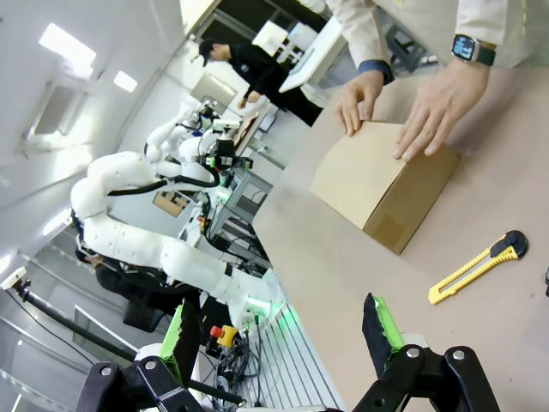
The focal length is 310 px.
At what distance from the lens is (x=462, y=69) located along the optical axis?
0.34m

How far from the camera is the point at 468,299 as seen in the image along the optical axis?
31.2 cm

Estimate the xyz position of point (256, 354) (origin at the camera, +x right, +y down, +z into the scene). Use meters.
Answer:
(-0.055, 0.438, 0.913)

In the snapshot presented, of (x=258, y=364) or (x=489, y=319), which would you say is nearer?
(x=489, y=319)

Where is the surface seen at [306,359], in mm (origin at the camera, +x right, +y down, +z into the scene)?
(80, 361, 725)

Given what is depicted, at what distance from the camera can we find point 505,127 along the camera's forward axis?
14.28 inches

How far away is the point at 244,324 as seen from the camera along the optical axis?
0.98m

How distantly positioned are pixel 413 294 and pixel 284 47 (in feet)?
15.45

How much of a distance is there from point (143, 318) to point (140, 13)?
332.8cm

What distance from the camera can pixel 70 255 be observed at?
12.554 feet

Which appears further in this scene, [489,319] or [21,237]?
[21,237]

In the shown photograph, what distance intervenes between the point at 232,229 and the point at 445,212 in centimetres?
262.2

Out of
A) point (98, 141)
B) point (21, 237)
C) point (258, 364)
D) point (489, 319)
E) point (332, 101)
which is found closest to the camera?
point (489, 319)

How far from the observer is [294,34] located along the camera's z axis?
13.408 ft

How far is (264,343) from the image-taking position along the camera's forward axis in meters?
0.92

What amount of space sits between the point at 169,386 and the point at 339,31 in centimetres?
196.6

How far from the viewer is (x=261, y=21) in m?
5.25

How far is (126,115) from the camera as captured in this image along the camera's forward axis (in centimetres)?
482.6

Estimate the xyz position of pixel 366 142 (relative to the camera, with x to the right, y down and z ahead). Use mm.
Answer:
(164, -129, 532)

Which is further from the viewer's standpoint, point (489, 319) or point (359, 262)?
point (359, 262)

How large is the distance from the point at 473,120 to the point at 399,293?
0.31m

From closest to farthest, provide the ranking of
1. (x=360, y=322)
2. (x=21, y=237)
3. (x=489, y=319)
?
(x=489, y=319) → (x=360, y=322) → (x=21, y=237)

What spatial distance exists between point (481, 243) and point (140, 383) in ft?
1.28
